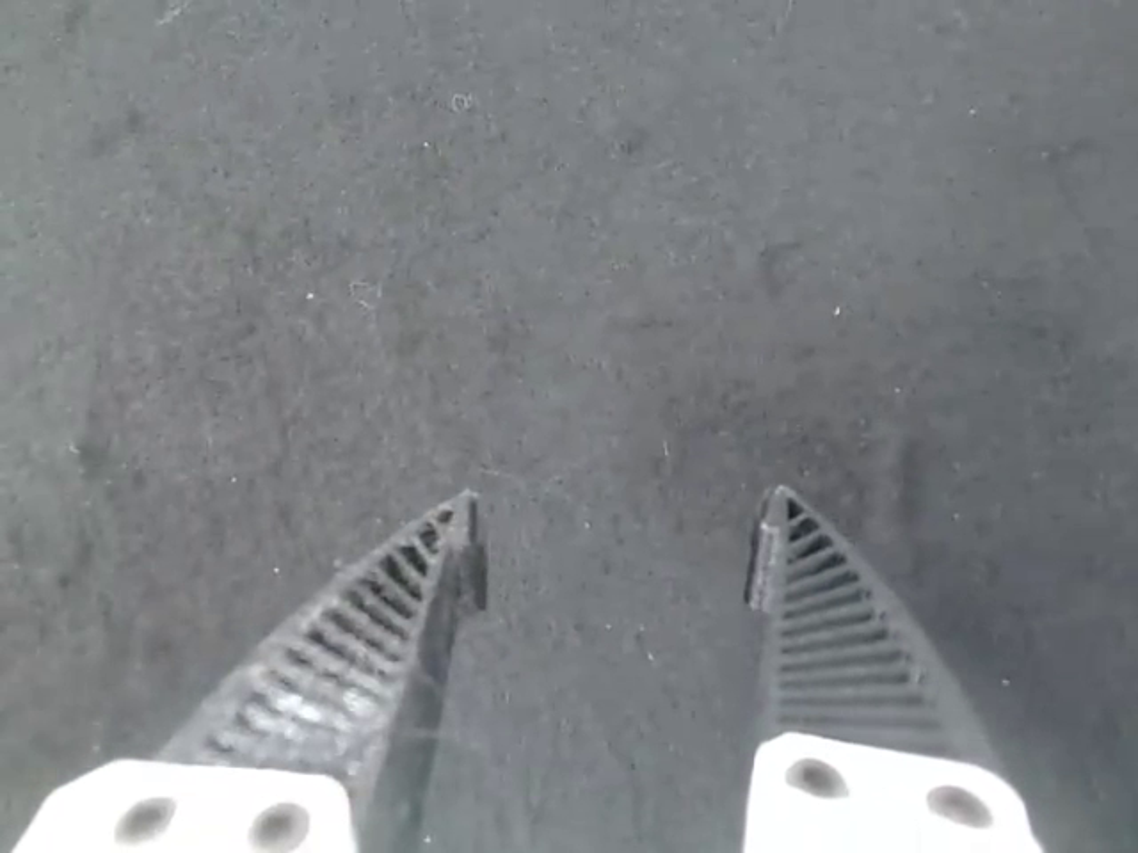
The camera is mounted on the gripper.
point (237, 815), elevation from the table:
3.9 inches
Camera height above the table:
6.8 inches
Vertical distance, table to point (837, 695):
2.9 inches
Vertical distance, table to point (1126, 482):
0.0 inches
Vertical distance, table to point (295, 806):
3.9 inches
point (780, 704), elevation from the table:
3.0 inches
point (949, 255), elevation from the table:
0.0 inches
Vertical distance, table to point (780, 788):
3.5 inches
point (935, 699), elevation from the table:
2.9 inches
